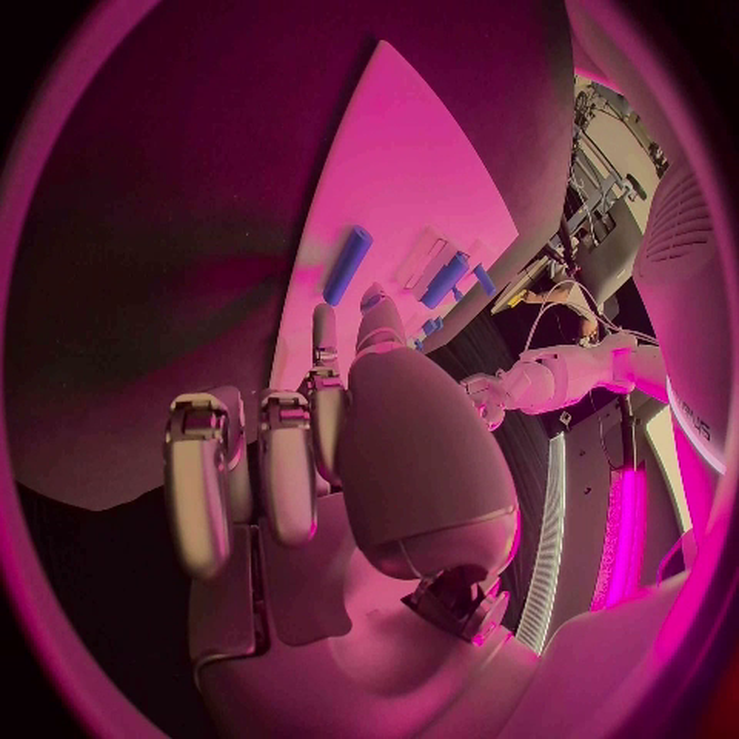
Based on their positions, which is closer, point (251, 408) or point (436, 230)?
point (436, 230)

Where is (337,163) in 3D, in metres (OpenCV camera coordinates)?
(-0.013, -0.080, 0.082)

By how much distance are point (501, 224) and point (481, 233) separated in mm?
50

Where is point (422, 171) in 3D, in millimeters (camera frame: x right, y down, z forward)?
(38, -102, 108)

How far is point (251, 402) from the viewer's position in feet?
0.731

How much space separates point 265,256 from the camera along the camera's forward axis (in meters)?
0.105

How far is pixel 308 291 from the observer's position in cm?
14.3

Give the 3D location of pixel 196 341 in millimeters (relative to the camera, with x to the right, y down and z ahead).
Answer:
(-112, -15, 112)

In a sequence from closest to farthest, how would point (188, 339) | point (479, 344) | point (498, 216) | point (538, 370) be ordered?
1. point (188, 339)
2. point (498, 216)
3. point (538, 370)
4. point (479, 344)

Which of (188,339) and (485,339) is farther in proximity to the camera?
(485,339)

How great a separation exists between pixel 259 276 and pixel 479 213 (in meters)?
0.215

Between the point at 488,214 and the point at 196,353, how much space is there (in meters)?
0.302

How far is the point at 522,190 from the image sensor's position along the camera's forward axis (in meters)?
0.181

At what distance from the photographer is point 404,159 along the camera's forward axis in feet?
0.315

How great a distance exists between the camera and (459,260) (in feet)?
0.591

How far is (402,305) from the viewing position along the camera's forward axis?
0.254 meters

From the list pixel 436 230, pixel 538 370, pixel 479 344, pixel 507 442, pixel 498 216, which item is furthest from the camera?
pixel 479 344

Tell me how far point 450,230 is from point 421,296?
0.066 meters

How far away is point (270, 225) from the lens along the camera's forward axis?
92 mm

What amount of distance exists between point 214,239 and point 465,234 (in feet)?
0.760

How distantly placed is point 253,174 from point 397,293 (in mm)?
177

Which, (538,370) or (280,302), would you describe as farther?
(538,370)

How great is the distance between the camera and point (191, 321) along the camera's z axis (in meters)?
0.100
